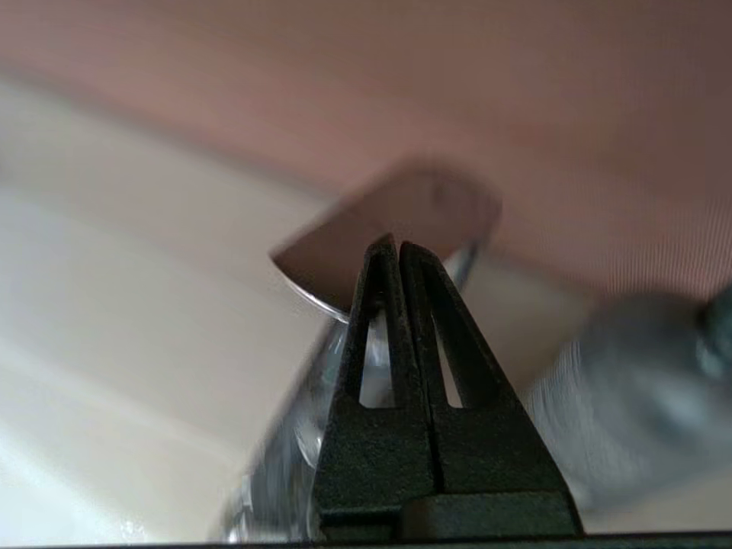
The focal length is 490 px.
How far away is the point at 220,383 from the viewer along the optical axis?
0.289m

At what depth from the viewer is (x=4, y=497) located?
32.2 centimetres

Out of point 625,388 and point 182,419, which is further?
point 182,419

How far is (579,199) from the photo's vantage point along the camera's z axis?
0.726 feet

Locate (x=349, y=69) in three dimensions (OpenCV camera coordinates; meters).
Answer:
(-0.007, -0.091, 0.219)

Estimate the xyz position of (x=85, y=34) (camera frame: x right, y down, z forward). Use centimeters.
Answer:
(-15.0, -12.8, 25.9)

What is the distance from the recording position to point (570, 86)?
0.189m

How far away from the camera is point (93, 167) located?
1.033 feet

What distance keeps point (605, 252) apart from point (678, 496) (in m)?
0.146

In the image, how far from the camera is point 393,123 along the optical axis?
0.229 meters

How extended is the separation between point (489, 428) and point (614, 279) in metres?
0.199

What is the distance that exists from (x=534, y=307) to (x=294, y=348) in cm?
14.5

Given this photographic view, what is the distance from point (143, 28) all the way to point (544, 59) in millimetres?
193

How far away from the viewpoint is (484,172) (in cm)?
23.0

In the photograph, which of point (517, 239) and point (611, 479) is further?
point (517, 239)

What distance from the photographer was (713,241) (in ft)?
0.695

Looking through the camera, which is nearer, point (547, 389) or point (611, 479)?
point (611, 479)
